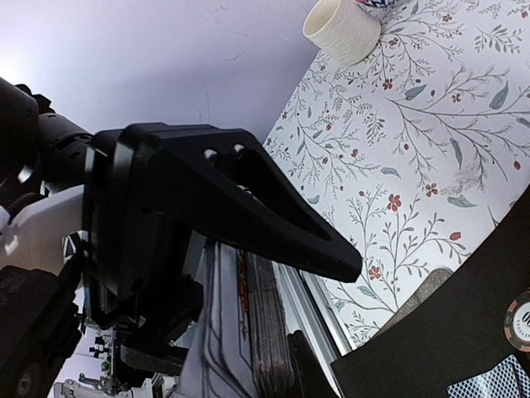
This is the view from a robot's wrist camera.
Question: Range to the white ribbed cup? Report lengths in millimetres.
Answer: 339 millimetres

